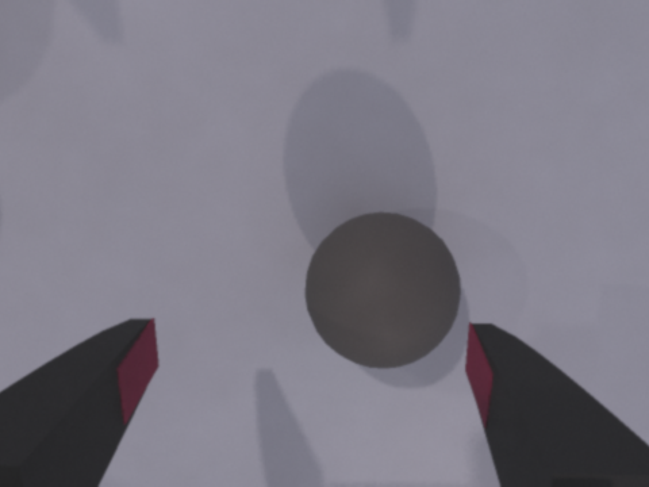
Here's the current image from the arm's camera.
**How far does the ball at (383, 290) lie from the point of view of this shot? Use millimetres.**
About 195 millimetres.

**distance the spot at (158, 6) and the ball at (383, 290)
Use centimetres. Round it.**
About 13 centimetres.

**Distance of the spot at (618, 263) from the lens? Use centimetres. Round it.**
About 25 centimetres.

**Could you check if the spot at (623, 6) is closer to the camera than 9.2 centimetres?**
No.

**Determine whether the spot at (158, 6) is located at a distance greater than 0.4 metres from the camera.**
No.

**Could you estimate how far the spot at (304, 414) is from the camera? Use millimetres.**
About 278 millimetres.

